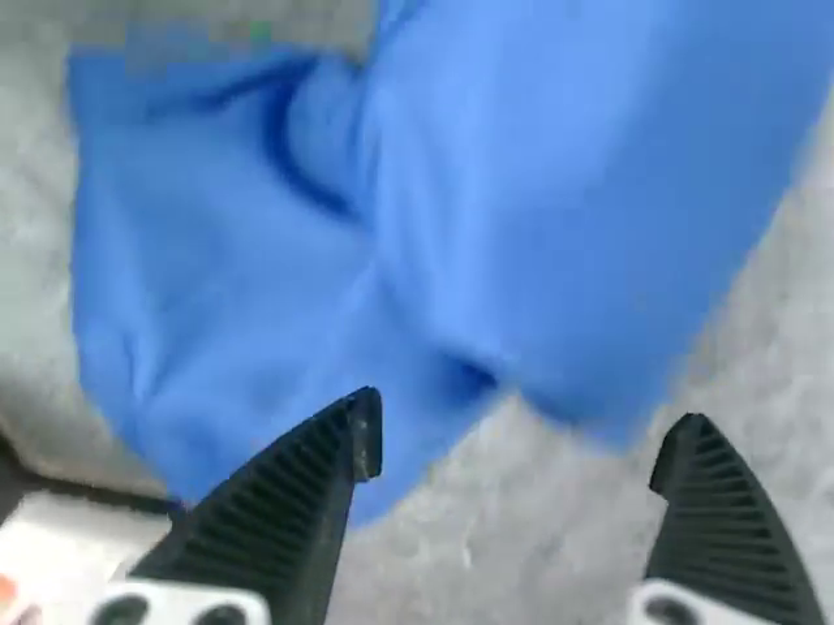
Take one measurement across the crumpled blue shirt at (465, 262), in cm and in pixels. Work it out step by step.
Actual span ≈ 20.9 cm
Endpoints: (73, 262), (742, 262)
Span in the image = 742 - 73 = 669 px
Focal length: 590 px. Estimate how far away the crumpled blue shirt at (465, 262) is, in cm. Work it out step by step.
Distance = focal length × actual span / span in the image = 590 × 20.9 / 669 = 18.4 cm
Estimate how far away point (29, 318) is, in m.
0.195
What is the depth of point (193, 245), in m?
0.183
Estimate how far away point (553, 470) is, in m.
0.220
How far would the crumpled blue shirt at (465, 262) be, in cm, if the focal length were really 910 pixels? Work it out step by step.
Distance = focal length × actual span / span in the image = 910 × 20.9 / 669 = 28.4 cm
